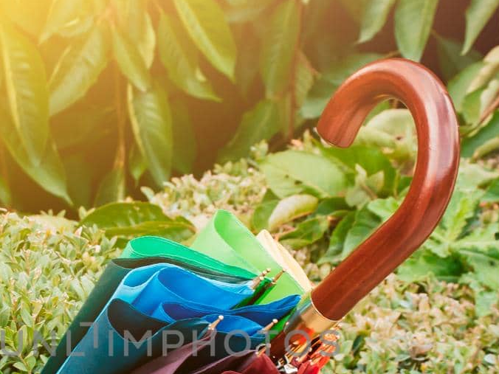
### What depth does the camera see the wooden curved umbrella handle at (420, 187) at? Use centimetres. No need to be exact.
approx. 82cm

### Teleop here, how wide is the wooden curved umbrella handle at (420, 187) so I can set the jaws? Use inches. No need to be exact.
approx. 3in

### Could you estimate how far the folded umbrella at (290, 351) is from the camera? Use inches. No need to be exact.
approx. 35in

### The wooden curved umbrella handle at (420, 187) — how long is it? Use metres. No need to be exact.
approx. 0.15m

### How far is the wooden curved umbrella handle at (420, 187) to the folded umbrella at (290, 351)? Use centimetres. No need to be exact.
approx. 13cm

